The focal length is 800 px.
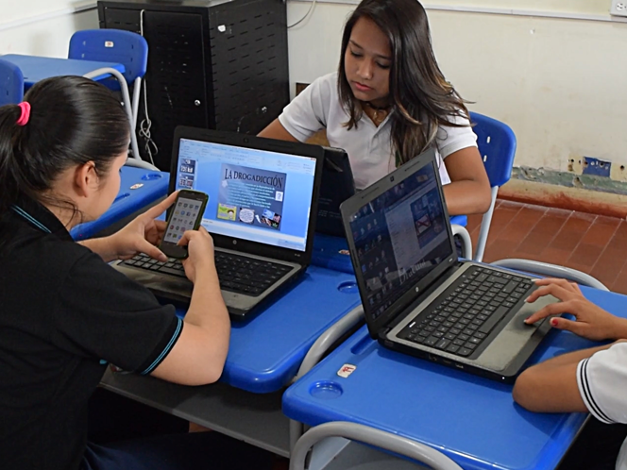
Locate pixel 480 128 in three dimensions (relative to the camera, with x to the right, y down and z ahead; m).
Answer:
(0.43, -0.28, 2.07)

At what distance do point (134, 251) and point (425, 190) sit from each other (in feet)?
1.84

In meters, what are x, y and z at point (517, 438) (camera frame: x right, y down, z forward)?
(0.27, 0.27, 1.07)

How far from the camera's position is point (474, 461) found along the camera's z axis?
1.02 metres

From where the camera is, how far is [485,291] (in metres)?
1.42

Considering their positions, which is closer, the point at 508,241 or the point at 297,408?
the point at 297,408

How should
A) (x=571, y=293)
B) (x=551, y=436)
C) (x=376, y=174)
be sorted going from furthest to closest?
(x=376, y=174) → (x=571, y=293) → (x=551, y=436)

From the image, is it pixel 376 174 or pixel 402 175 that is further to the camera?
pixel 376 174

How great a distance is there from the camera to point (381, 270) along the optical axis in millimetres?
1304

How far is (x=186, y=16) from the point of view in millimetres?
3652

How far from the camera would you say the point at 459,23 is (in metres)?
3.63

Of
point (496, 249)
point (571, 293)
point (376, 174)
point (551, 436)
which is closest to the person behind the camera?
point (551, 436)

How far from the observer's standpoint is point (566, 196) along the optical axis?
3.64 metres

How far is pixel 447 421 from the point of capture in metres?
1.10

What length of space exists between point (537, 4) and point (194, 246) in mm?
2515

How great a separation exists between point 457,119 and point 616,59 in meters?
1.74

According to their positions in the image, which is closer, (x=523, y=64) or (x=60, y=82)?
(x=60, y=82)

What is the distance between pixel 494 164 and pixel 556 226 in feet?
4.97

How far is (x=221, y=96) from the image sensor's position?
150 inches

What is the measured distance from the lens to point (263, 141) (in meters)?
1.55

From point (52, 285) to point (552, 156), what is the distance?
115 inches

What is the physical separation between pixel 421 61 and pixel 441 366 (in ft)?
2.75

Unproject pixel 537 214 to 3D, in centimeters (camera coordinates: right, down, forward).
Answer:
(101, -9, 358)
